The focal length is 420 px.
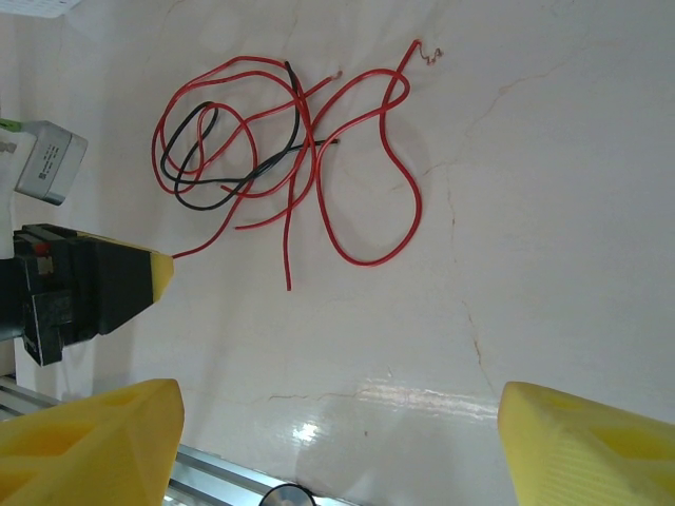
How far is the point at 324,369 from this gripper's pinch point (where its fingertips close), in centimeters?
21.0

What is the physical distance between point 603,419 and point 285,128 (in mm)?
280

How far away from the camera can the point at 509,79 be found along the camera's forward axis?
223mm

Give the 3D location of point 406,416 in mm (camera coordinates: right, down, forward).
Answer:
(45, 105, 264)

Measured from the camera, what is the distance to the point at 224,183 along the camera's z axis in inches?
13.72

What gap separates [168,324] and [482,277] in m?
0.30

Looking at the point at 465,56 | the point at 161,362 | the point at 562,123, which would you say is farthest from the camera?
the point at 161,362

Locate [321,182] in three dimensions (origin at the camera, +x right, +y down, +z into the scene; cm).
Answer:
(-1.0, -5.0, 29.3)

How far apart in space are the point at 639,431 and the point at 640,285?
155mm

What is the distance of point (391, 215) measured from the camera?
0.26m

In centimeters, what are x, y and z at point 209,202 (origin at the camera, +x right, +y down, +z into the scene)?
(-10.9, -4.3, 35.9)

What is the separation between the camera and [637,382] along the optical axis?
0.644 feet

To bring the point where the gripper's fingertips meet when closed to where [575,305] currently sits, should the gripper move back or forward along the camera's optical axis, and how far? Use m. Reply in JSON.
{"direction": "forward", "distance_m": 0.116}

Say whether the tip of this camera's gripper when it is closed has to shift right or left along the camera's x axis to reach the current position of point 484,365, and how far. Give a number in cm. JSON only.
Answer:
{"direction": "right", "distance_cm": 8.4}

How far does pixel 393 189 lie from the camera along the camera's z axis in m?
0.26

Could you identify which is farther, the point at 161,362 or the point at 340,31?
the point at 161,362

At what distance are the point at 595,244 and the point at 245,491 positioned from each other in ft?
1.07

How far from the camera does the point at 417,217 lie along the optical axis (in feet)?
0.83

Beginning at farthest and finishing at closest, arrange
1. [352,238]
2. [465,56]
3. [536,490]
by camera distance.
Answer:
[352,238] > [465,56] > [536,490]

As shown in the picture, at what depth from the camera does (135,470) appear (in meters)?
0.07

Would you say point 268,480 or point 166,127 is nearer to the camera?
point 268,480

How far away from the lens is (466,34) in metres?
0.23

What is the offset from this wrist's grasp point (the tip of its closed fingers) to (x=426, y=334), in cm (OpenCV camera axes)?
(5.5, 1.6, 16.0)

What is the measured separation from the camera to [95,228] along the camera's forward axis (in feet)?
1.53

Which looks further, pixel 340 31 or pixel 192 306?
pixel 192 306

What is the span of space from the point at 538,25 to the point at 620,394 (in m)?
0.19

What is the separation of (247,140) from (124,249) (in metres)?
0.13
